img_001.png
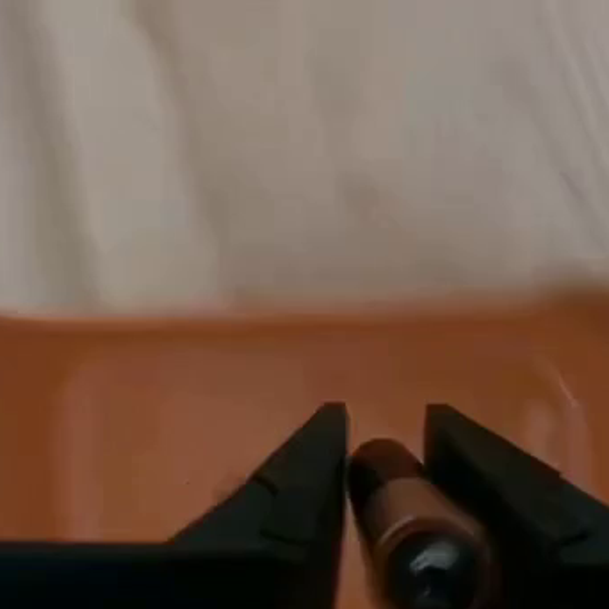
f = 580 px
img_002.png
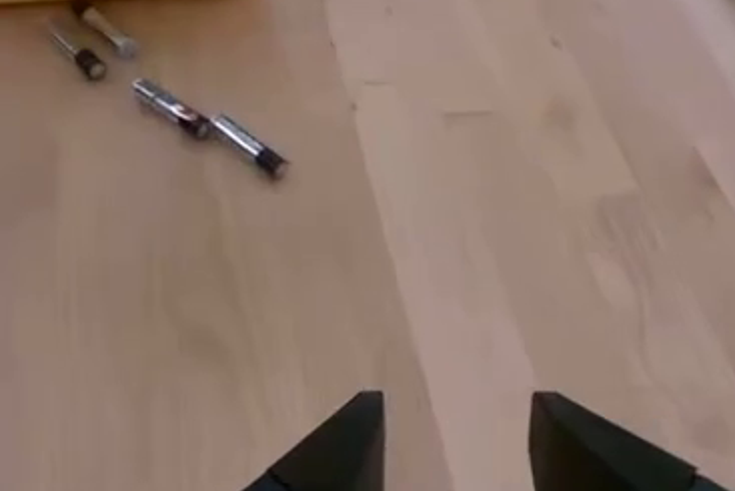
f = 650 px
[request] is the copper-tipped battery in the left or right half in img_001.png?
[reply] Right
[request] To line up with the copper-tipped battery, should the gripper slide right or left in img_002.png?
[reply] Left
